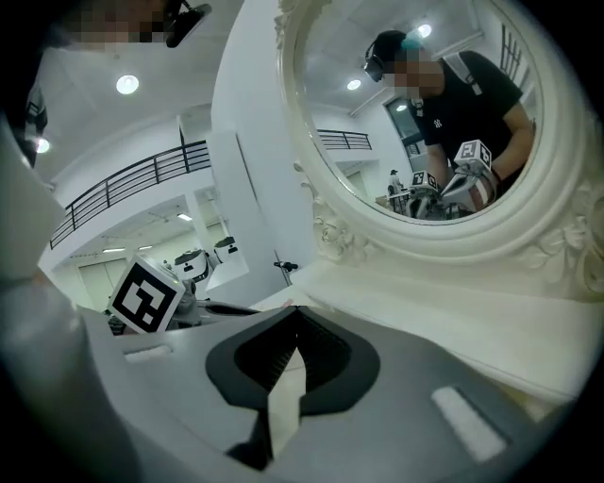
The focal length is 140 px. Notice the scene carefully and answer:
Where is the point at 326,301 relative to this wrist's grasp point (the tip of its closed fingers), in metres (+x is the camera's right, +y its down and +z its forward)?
(0.058, 0.077, 0.163)

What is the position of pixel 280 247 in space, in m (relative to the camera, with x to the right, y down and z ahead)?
(-0.132, 0.072, 0.939)

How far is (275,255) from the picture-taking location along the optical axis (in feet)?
3.632

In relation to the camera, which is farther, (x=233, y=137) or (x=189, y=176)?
(x=189, y=176)

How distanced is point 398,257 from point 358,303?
0.368ft

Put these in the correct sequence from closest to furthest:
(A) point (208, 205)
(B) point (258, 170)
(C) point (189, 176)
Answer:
1. (B) point (258, 170)
2. (C) point (189, 176)
3. (A) point (208, 205)

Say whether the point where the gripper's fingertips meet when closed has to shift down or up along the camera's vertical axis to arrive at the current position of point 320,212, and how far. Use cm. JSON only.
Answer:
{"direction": "up", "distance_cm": 11.9}

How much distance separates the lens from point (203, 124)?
2.936 meters

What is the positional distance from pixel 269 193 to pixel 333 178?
1.817 ft

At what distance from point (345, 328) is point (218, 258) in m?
2.802

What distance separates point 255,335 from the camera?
0.065 meters

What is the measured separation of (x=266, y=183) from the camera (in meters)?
0.773

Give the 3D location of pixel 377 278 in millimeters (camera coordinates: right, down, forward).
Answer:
(160, 88, 272)

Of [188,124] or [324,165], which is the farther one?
[188,124]

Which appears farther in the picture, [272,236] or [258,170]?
[272,236]

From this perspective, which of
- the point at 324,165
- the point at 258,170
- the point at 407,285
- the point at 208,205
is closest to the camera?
the point at 407,285

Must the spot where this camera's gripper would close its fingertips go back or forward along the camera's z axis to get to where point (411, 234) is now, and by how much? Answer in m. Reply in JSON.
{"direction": "forward", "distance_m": 0.083}

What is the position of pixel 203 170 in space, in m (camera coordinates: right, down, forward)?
(-2.235, -1.531, 2.745)

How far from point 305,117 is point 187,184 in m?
3.522

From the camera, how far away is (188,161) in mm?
2727

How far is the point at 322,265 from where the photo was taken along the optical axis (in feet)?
1.446

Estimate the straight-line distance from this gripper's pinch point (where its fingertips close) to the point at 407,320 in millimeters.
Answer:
166

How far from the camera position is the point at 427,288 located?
0.184m

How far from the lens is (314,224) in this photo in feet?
1.393

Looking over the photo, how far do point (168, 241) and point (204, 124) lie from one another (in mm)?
3480

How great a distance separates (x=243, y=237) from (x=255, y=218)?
0.168 m

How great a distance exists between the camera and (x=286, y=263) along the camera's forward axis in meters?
0.817
